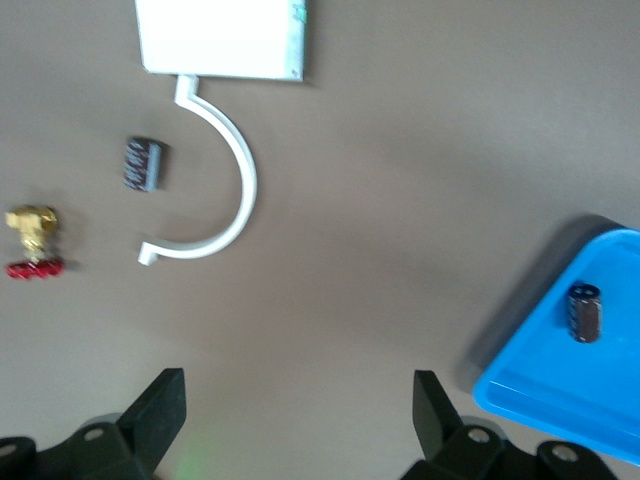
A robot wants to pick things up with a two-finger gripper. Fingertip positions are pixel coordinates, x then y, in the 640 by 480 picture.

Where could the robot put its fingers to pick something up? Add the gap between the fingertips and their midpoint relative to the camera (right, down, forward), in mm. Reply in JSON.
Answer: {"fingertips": [[124, 155], [172, 168]], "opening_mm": 48, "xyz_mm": [-172, -81, 380]}

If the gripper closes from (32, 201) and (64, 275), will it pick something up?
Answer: Yes

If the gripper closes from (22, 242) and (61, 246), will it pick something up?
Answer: Yes

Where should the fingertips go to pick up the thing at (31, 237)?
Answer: [[9, 250], [66, 235]]

